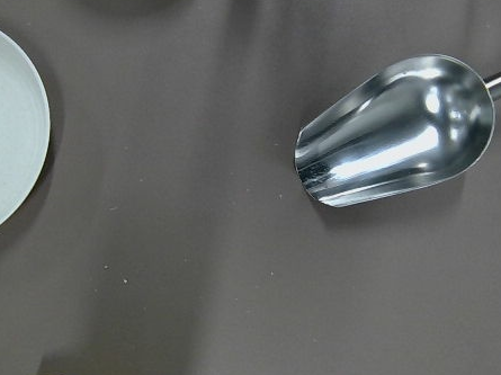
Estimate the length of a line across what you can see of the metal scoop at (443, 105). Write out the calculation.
Physical size ≈ 9.1 cm
Opposite edges: (430, 55), (461, 173)
Apparent size = sqrt((461 - 430)^2 + (173 - 55)^2) = 122 px
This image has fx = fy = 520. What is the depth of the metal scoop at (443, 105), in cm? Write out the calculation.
Depth = focal length * physical size / apparent size = 520 * 9.1 / 122 = 38.8 cm
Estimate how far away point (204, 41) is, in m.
0.442
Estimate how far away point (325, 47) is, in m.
0.436
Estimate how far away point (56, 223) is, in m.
0.427
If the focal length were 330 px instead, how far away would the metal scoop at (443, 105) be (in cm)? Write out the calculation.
Depth = focal length * physical size / apparent size = 330 * 9.1 / 122 = 24.6 cm
